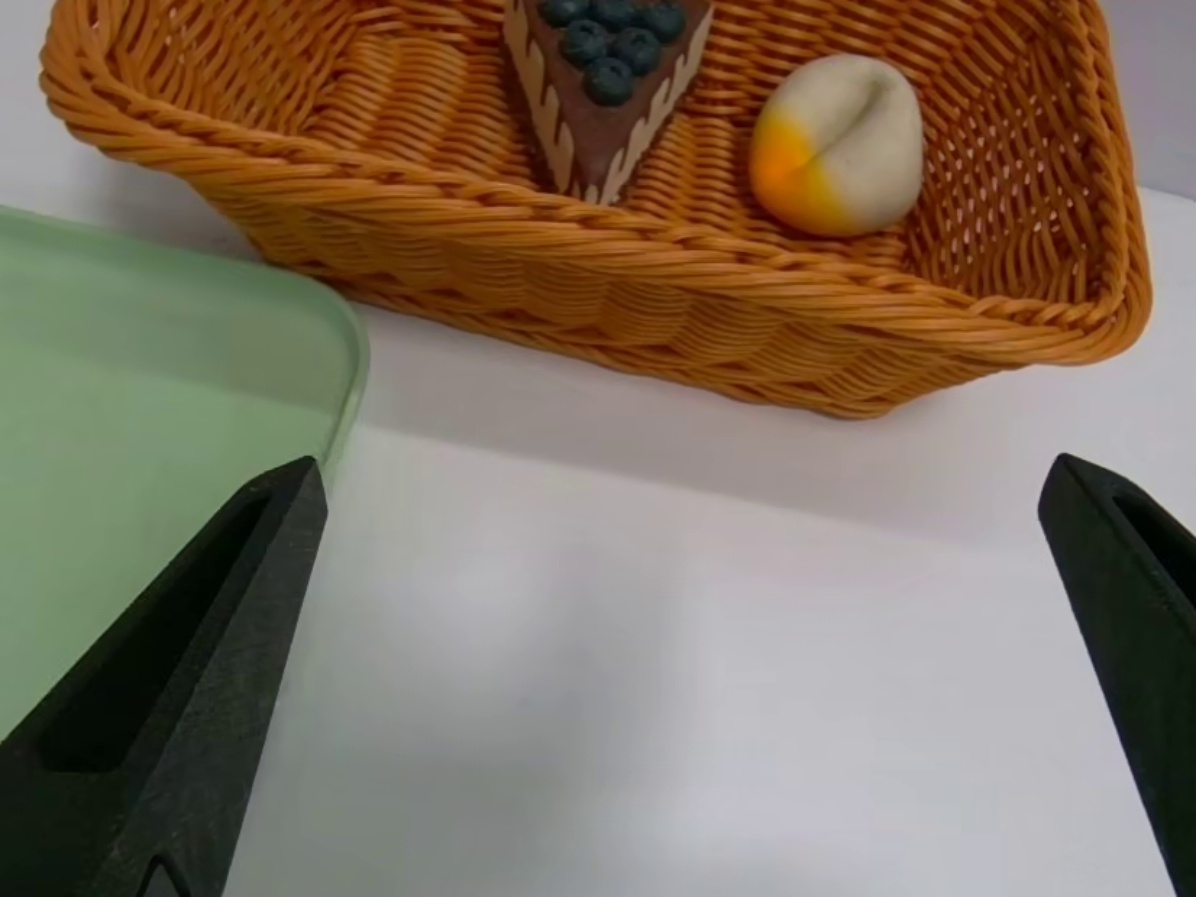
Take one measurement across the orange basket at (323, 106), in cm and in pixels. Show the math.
True span ≈ 26.1 cm
Edges: (217, 209), (1138, 209)
Span in pixels = 1138 - 217 = 921 px
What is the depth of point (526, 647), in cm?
26.9
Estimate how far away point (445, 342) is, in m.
0.316
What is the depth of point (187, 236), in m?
0.318
